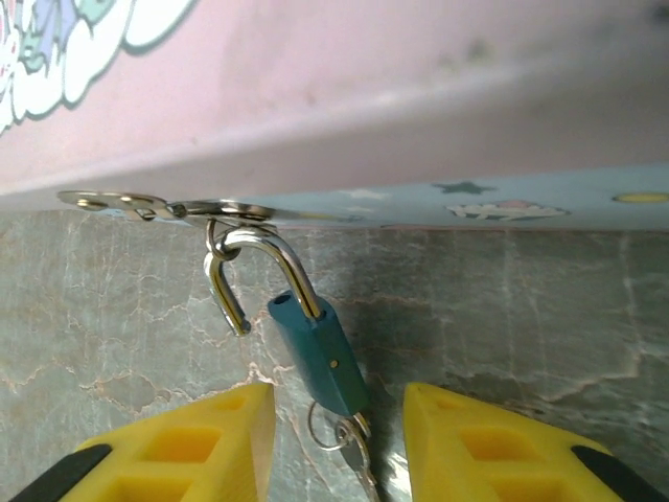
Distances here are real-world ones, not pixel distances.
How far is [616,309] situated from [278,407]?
0.096 metres

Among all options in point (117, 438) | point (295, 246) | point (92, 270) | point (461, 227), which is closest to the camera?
point (117, 438)

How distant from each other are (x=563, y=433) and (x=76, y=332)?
0.830ft

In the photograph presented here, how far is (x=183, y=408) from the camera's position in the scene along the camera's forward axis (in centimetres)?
7.7

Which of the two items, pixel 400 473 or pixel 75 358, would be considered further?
pixel 75 358

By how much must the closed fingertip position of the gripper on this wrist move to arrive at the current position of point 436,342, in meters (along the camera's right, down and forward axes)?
(0.023, -0.013, 0.003)

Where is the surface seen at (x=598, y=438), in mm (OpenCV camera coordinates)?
(48, 35, 75)

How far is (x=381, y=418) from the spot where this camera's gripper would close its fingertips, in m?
0.017

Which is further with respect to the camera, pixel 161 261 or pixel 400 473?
pixel 161 261

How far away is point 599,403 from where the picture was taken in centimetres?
7.5

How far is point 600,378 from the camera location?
0.075m

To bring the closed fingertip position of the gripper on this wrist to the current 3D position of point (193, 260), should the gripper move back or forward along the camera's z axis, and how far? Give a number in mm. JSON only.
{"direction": "forward", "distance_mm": 71}

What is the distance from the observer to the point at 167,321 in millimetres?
172

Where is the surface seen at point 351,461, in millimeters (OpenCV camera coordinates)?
(3, 57, 107)

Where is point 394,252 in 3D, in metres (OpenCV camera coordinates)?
(0.014, 0.001, 0.106)

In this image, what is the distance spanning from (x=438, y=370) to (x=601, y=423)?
3.3 centimetres

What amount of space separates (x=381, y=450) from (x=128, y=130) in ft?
0.306

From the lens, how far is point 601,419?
0.245ft

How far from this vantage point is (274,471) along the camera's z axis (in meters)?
0.126

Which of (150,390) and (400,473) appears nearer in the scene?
(400,473)

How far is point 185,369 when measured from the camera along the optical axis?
0.529 ft

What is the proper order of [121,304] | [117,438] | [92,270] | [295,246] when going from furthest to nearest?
[92,270], [121,304], [295,246], [117,438]

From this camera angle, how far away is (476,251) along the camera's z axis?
0.092m

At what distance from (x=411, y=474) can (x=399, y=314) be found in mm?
36

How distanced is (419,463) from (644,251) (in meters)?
0.057

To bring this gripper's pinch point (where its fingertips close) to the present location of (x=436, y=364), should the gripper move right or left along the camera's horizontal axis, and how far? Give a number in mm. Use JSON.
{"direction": "right", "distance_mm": 23}

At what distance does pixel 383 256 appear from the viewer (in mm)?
108
